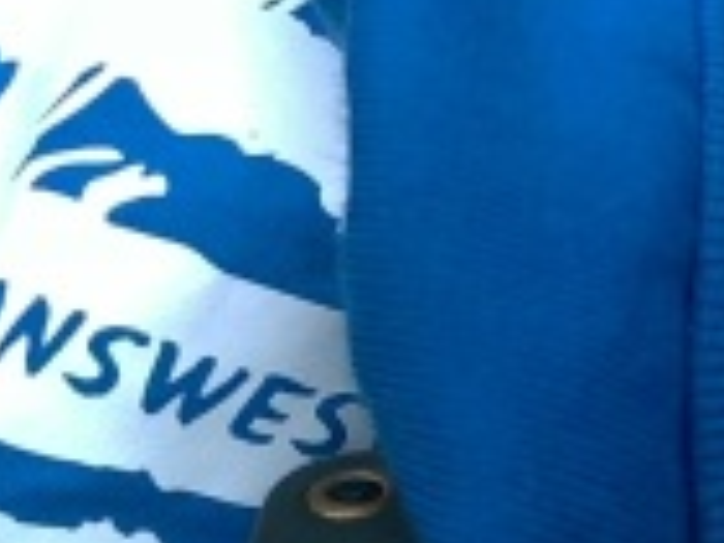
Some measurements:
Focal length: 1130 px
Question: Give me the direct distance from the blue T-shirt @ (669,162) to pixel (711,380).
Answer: 0.014 meters

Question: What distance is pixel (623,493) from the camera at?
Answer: 0.065 meters

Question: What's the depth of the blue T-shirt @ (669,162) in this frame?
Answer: 0.069 meters

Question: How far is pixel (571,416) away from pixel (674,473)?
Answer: 0.007 meters

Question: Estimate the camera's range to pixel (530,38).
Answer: 0.071 meters

